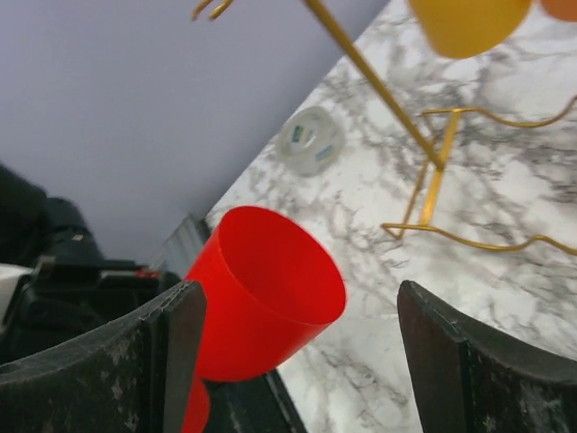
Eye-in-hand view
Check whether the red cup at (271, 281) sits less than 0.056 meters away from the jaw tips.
No

